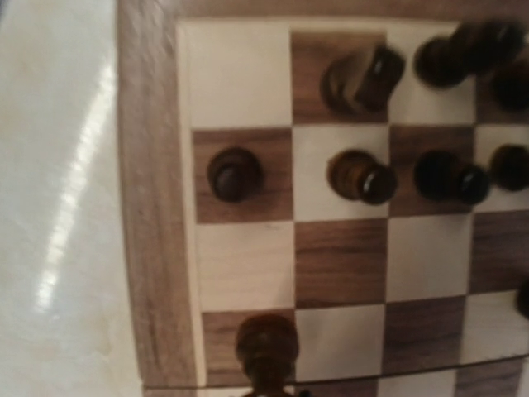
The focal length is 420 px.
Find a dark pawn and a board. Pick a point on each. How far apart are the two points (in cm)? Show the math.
Dark pawn: pixel (445, 178), depth ≈ 11.3 cm
Board: pixel (397, 289), depth ≈ 13.6 cm
Gap across the image ≈ 3.7 cm
Depth gap = 13.6 − 11.3 = 2.3 cm
Distance = √(gap across the image² + depth gap²) = √(3.7² + 2.3²) = 4.4 cm
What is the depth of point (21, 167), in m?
0.150
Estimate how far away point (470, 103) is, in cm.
12.7
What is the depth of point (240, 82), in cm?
12.4
